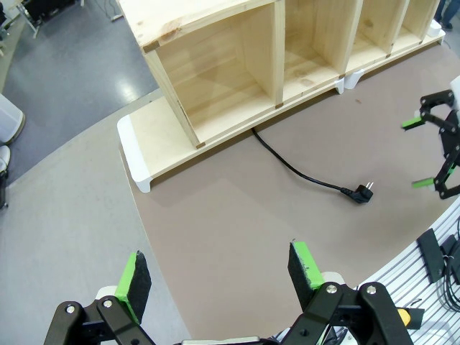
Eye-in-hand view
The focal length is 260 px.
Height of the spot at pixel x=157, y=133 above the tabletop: 5 centimetres
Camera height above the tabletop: 53 centimetres
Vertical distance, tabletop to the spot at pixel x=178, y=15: 34 centimetres
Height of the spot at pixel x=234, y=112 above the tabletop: 7 centimetres
